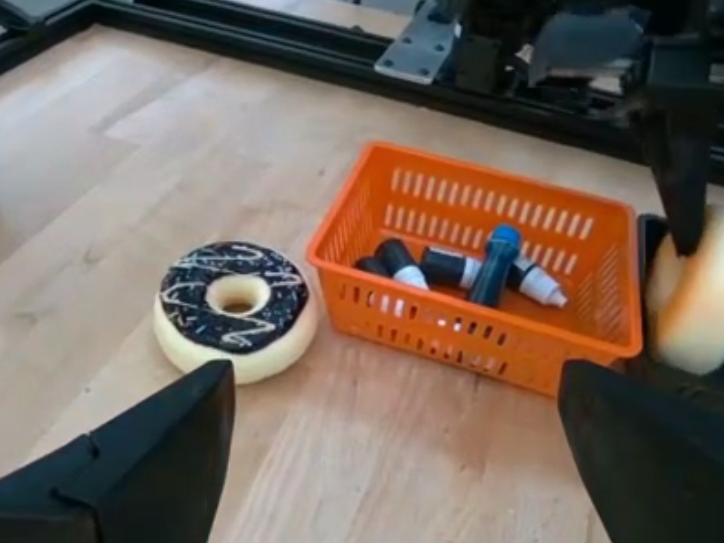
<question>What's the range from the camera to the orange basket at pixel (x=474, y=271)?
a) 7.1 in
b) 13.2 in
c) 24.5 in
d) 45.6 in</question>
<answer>b) 13.2 in</answer>
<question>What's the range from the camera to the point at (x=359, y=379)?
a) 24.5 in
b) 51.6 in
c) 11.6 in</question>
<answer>c) 11.6 in</answer>
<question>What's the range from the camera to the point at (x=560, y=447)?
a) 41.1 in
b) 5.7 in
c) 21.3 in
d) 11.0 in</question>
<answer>d) 11.0 in</answer>
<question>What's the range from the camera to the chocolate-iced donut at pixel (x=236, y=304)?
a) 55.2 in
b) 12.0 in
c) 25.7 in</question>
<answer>b) 12.0 in</answer>
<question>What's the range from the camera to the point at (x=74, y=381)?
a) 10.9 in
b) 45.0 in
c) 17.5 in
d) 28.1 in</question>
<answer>a) 10.9 in</answer>
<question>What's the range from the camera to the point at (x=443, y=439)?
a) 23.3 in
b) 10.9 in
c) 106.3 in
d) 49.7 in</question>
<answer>b) 10.9 in</answer>
